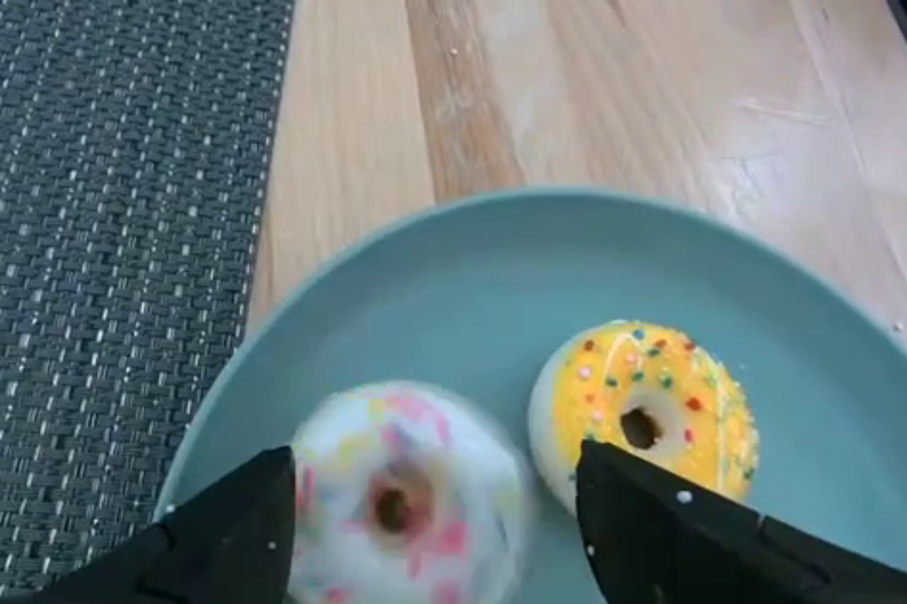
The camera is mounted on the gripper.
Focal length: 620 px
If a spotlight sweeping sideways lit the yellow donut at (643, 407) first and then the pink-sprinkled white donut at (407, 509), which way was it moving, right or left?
left
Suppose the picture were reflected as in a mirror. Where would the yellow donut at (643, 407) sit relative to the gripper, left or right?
left
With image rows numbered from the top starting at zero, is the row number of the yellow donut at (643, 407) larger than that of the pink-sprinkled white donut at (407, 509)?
no
